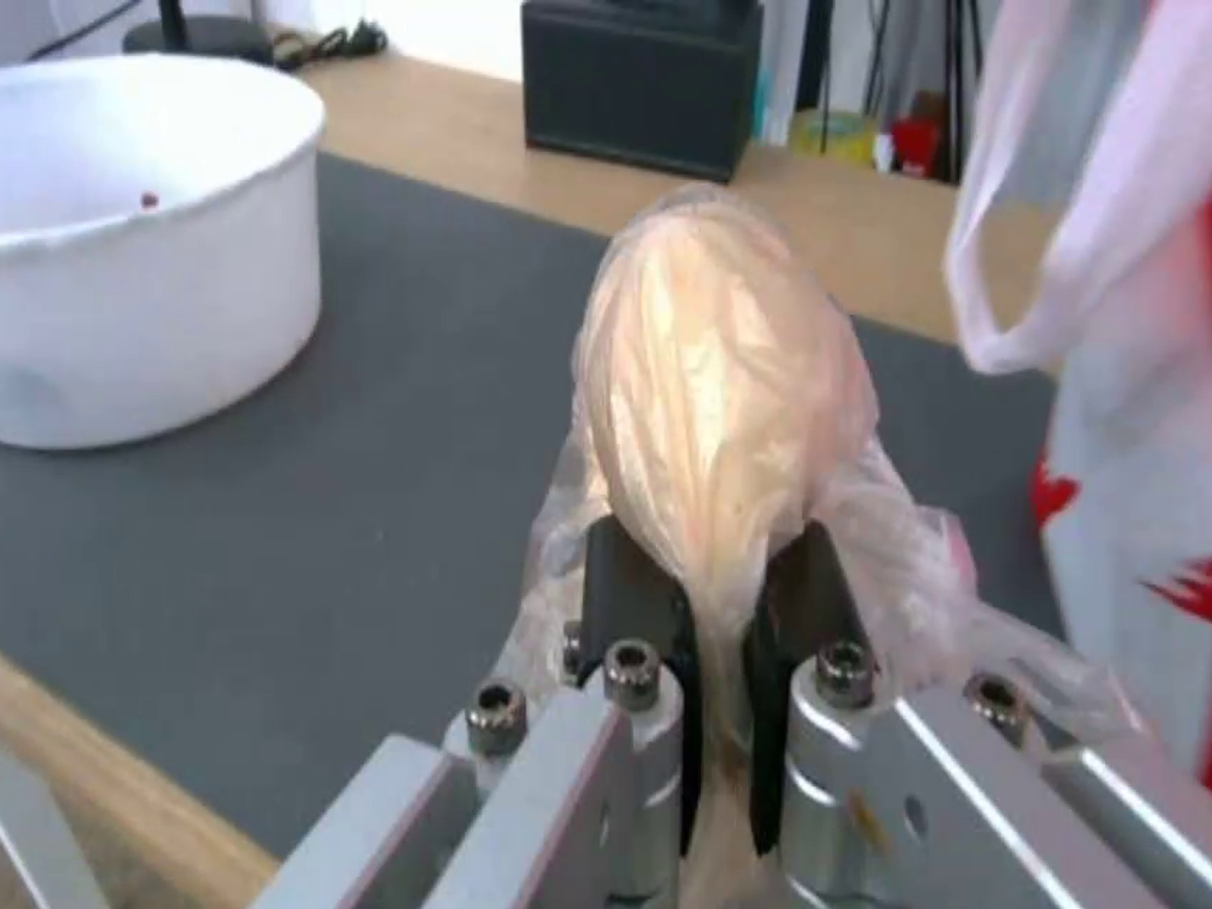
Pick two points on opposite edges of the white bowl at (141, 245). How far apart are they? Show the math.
Physical size ~ 21.6 cm
Opposite edges: (141, 56), (141, 437)
Size in the image = 437 - 56 = 381 px
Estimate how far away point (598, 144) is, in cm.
64.4
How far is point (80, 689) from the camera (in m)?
0.272
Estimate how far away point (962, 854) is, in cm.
7.2
